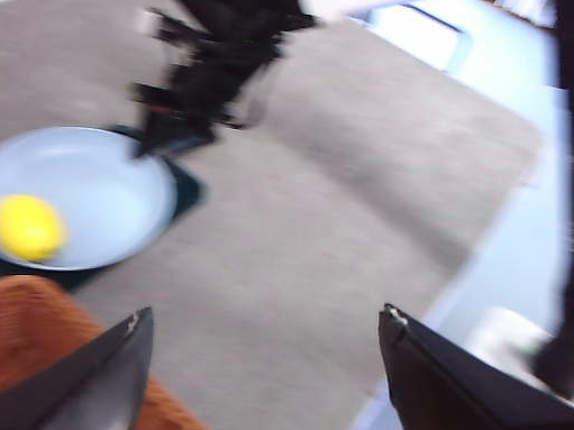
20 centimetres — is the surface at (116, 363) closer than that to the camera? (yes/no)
yes
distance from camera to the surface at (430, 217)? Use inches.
~27.2 inches
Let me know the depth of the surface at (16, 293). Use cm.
~42.4 centimetres
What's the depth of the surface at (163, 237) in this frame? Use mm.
~570 millimetres
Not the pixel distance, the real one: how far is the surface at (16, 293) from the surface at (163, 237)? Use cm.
~17.6 centimetres
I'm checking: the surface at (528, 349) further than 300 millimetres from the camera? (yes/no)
yes
